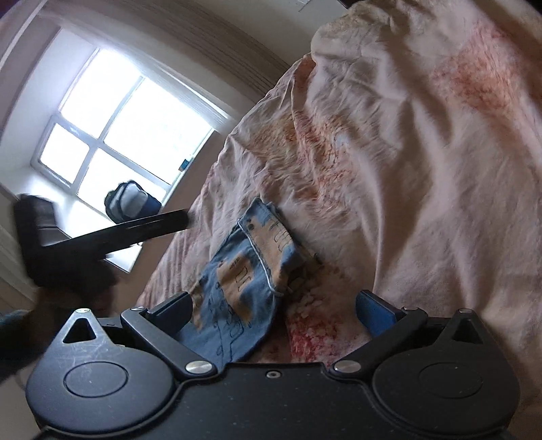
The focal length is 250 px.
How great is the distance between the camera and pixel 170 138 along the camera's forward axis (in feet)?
7.017

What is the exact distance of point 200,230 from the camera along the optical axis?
0.442 meters

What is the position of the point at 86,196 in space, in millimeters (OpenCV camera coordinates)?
(-1981, -375, 2085)

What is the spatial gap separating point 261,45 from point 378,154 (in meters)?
1.611

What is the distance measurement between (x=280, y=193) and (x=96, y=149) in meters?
2.588

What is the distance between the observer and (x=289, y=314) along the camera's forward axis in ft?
0.550

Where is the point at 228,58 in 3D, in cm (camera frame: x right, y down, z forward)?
(-29.5, -108.0, 128.8)

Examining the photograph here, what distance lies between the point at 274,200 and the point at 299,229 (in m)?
0.075

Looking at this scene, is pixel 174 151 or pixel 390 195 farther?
pixel 174 151

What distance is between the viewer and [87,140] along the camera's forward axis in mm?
1912

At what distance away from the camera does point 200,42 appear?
47.09 inches

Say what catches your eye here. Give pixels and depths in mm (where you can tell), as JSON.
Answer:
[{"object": "bed cover", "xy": [423, 169], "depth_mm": 133}, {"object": "multi-pane window", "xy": [115, 125]}, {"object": "folded pants", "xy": [251, 270], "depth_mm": 215}]

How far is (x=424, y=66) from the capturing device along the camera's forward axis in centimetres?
17.1

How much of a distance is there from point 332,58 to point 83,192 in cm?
273.0

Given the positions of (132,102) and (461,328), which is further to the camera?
(132,102)

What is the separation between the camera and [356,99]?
0.235 m

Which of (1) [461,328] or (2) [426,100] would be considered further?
(2) [426,100]

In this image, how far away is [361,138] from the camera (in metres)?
0.196
